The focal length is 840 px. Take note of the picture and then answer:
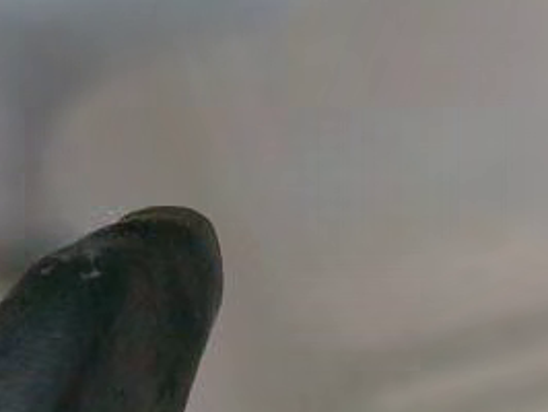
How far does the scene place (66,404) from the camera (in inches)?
2.56

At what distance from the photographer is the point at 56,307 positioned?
0.237 feet

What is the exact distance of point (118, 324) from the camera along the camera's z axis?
0.073 metres

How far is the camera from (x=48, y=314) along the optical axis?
0.072m

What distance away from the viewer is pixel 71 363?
6.7 cm

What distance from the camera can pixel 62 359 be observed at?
0.067 meters

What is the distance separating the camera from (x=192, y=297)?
3.68 inches

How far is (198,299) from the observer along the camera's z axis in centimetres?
9.5

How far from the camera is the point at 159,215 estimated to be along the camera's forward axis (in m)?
0.098
